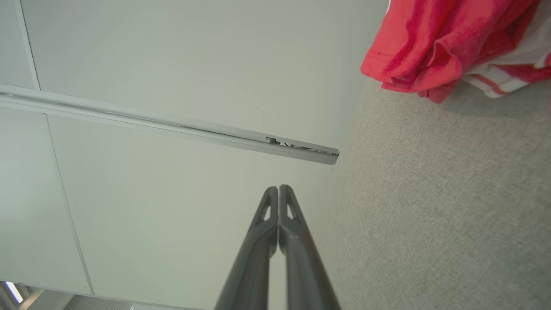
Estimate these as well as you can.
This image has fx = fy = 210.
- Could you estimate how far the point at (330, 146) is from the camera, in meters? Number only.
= 0.766
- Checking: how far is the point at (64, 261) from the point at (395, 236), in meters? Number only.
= 1.485
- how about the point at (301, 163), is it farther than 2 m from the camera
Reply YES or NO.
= NO
